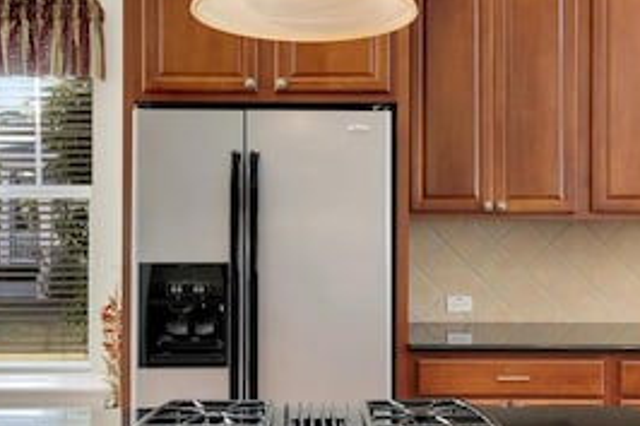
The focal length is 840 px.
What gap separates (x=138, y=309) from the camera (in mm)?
3047

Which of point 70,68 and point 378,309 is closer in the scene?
point 378,309

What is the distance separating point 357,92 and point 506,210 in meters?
0.83

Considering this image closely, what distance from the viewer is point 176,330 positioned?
3.04 meters

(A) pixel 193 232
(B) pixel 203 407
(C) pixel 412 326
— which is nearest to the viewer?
(B) pixel 203 407

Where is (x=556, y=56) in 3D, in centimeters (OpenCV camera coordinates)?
(98, -65, 346)

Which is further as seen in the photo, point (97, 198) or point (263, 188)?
point (97, 198)

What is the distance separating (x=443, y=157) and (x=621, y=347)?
1.01m

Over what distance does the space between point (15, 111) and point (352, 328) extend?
2.10 m

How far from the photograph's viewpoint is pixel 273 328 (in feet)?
10.0

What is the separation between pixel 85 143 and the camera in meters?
4.09

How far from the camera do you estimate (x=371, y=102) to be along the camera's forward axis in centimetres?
316

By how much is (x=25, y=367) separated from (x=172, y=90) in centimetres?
178

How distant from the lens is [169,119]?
308 centimetres

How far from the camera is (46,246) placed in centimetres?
410

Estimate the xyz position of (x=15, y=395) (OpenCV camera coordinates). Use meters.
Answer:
(-1.40, 0.84, 3.88)

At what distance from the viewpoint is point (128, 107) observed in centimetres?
315

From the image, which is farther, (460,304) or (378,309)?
(460,304)

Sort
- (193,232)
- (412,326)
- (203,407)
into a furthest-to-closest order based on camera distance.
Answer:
(412,326)
(193,232)
(203,407)

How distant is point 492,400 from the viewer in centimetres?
319

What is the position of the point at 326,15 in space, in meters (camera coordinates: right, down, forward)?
(0.01, -0.41, 1.73)

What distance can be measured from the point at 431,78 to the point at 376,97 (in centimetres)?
40

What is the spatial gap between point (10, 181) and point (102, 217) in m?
0.49
